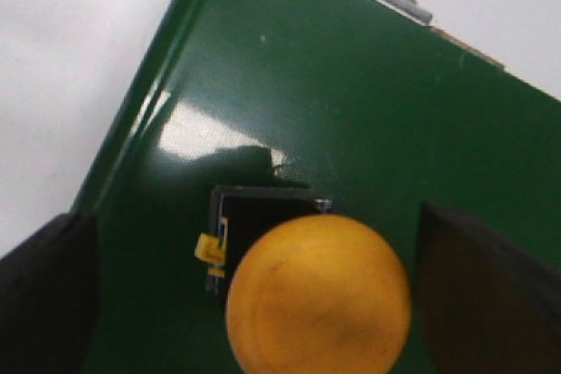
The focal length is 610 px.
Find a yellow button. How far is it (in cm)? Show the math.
Position in the image: (320, 306)
Endpoints: (227, 310), (410, 310)
Span in pixels = 410 - 227 = 183 px
True span ≈ 3.7 cm
Depth = focal length · true span / span in pixels = 610 · 3.7 / 183 = 12.3 cm
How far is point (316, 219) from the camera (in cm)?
12.4
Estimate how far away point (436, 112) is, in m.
0.206
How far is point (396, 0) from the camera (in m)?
0.201
